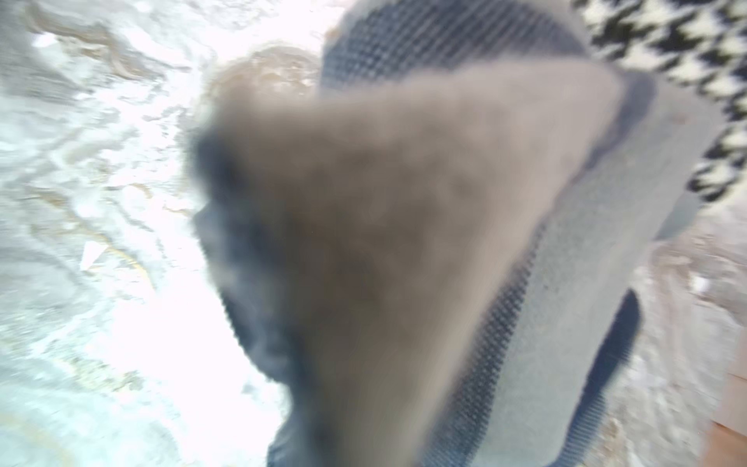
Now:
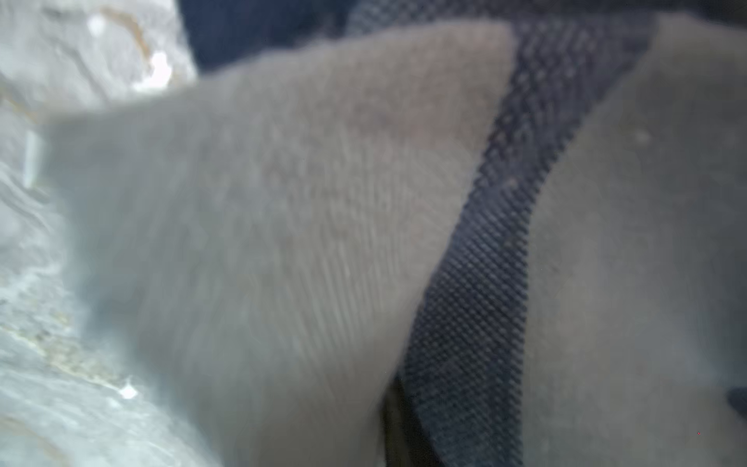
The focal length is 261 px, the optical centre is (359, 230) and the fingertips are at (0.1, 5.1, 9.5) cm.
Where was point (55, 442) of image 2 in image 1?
[68, 449]
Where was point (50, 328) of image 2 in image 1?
[80, 355]
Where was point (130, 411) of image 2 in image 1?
[126, 413]
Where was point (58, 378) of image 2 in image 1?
[80, 392]
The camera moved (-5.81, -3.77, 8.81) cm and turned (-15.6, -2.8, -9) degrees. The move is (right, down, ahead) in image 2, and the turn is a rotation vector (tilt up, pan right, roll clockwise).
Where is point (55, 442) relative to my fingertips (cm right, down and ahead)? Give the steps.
In image 1: (68, 449)
Lens distortion: small
With the camera's turn undone = (68, 449) rotated by (15.6, 2.8, 9) degrees = (112, 306)
Shift in y = 306 − 442 = -136 px
Pixels from centre = 306 − 230 = 76 px
Depth = (focal length × move down − pixels from centre × move ahead) / shift = (261 × (-3.77) − 76 × 8.81) / (-136) = (-983.97 − 669.56) / (-136) = -1653.53 / (-136) = 12.2 cm
Right of the camera ≈ -14.2 cm
Down from the camera ≈ 9.3 cm
Offset = (right, down, depth) − fingertips = (-14.2, 9.3, 12.2) − (0.1, 5.1, 9.5) = (-14.3, 4.2, 2.7) cm
Is that point where the fingertips would close? no
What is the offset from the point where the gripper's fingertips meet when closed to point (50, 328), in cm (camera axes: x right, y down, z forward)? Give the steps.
In image 1: (80, 355)
Lens distortion: small, but non-square pixels can throw off triangulation
Estimated depth ≈ 10.3 cm
Right of the camera ≈ -12.2 cm
Down from the camera ≈ 3.6 cm
Offset = (right, down, depth) − fingertips = (-12.2, 3.6, 10.3) − (0.1, 5.1, 9.5) = (-12.3, -1.5, 0.8) cm
Is that point where the fingertips would close? no
